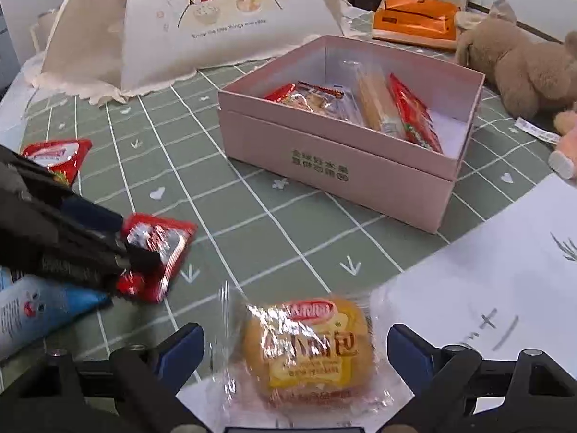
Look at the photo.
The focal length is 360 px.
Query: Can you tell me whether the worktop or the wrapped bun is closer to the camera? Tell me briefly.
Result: The closer one is the wrapped bun.
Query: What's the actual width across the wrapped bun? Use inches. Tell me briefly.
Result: 2.6 in, roughly.
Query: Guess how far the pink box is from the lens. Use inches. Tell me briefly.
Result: 10.1 in from the camera.
